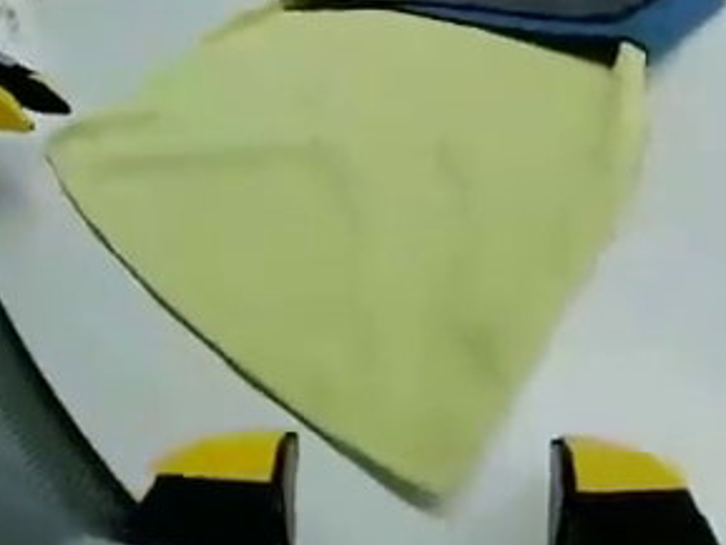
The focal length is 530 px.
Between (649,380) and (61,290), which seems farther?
(61,290)

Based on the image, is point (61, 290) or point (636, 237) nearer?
point (636, 237)

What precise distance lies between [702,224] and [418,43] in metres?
0.20

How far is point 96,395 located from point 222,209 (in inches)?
3.92

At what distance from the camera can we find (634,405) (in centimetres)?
12.8

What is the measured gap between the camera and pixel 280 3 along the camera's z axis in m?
0.41

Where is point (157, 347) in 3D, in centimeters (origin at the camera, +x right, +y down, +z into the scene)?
(-7.6, 3.0, 18.5)

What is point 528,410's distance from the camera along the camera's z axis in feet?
0.45

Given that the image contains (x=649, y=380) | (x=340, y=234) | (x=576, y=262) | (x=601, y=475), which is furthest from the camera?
(x=340, y=234)

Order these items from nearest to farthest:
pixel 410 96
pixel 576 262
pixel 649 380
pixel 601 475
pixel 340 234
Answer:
1. pixel 601 475
2. pixel 649 380
3. pixel 576 262
4. pixel 340 234
5. pixel 410 96

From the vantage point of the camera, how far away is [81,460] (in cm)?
15.7

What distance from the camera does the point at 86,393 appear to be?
176 mm

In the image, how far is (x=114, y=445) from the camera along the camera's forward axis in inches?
6.22

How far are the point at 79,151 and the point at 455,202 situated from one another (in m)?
0.26

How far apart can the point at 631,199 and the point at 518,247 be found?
4.9 cm

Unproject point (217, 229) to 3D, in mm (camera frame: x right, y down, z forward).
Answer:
(-63, -17, 221)

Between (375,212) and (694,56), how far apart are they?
0.20 metres

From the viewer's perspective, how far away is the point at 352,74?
28.8cm

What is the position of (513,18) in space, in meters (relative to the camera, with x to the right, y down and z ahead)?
(0.092, -0.155, 0.290)

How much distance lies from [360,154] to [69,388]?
6.30 inches

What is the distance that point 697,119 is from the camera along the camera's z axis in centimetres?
19.7

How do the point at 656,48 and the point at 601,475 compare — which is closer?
the point at 601,475

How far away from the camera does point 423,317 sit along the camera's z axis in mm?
167
